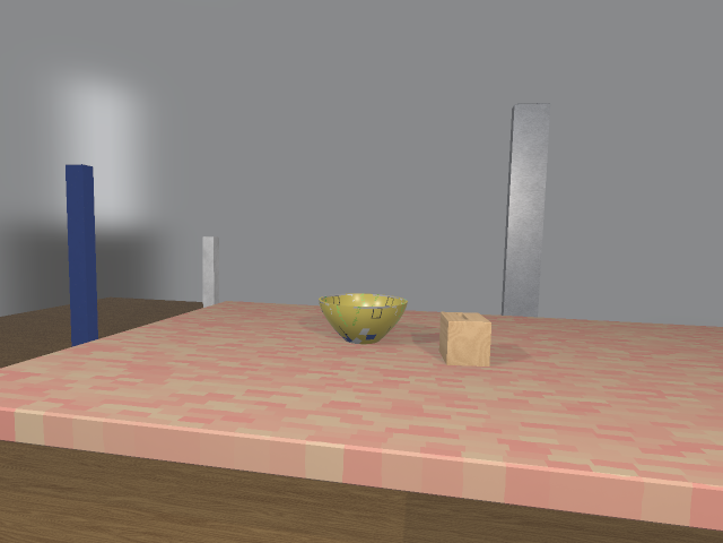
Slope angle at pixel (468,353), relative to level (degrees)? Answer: 90
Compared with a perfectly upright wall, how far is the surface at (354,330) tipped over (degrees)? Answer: 39
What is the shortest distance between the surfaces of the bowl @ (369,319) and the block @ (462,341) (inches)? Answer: 2.0
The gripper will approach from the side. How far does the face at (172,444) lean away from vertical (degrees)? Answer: 0
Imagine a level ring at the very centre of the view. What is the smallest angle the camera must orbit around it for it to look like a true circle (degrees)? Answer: 85
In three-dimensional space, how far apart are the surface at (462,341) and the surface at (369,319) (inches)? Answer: 4.9
